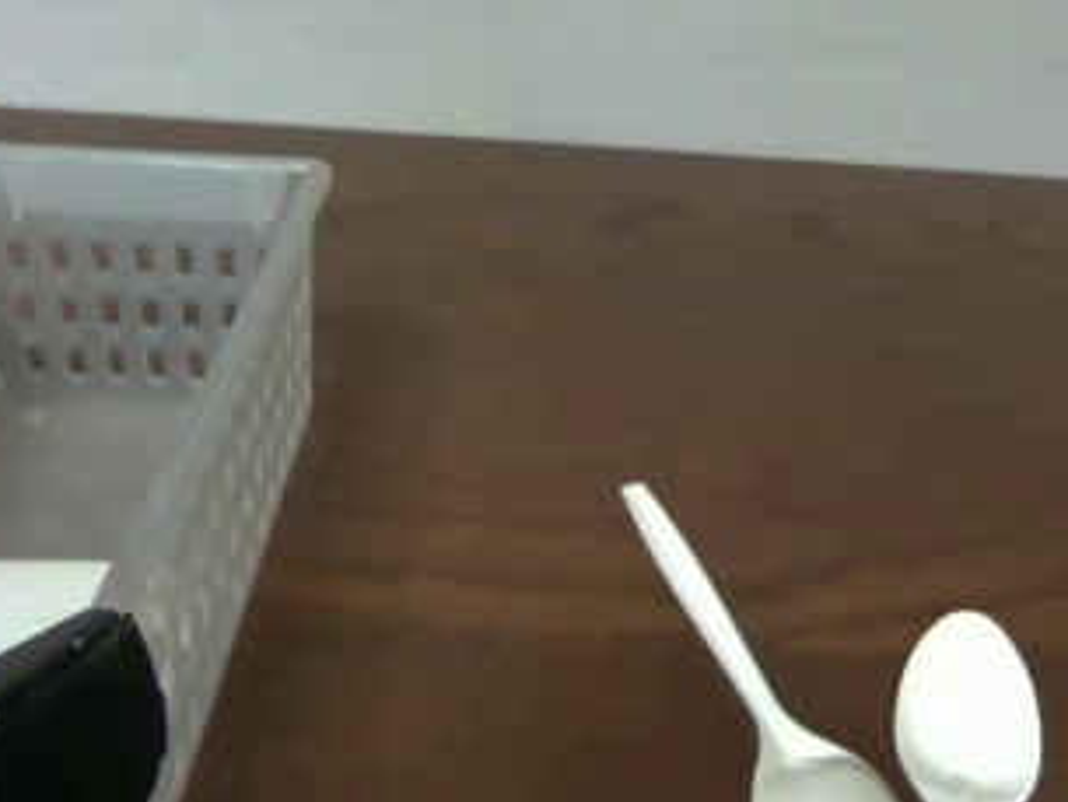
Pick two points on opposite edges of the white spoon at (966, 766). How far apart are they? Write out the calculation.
Physical size ≈ 3.3 cm
Edges: (905, 766), (1038, 766)
Apparent size = 1038 - 905 = 133 px
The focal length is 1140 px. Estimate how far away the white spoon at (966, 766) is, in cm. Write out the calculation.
Depth = focal length · physical size / apparent size = 1140 · 3.3 / 133 = 28.3 cm
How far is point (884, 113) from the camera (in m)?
0.618
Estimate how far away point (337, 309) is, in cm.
46.0
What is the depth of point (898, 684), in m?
0.318
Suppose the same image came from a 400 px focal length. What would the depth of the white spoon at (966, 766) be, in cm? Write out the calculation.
Depth = focal length · physical size / apparent size = 400 · 3.3 / 133 = 9.9 cm
